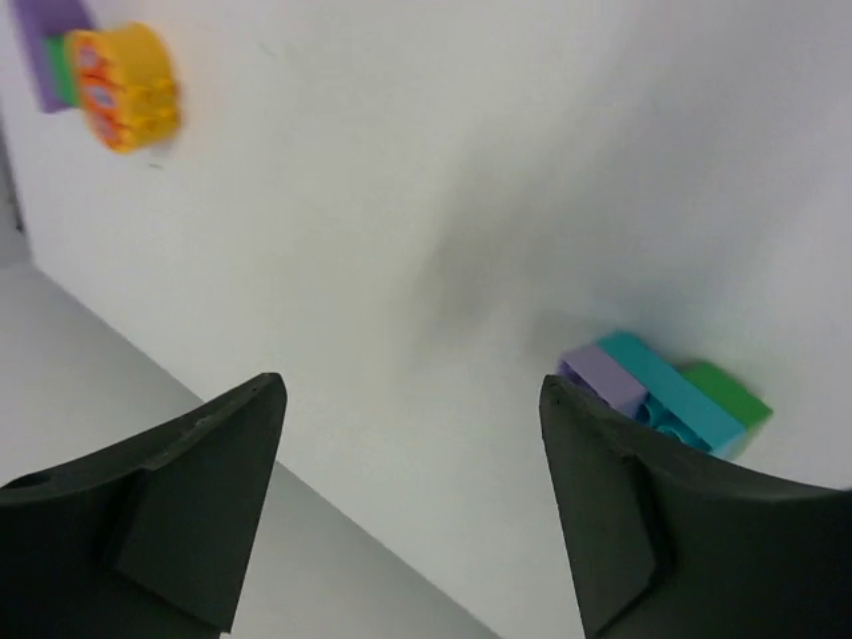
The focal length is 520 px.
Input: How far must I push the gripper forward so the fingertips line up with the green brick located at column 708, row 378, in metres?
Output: 0.037m
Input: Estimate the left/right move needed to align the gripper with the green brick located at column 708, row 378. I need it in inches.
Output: right 4.8in
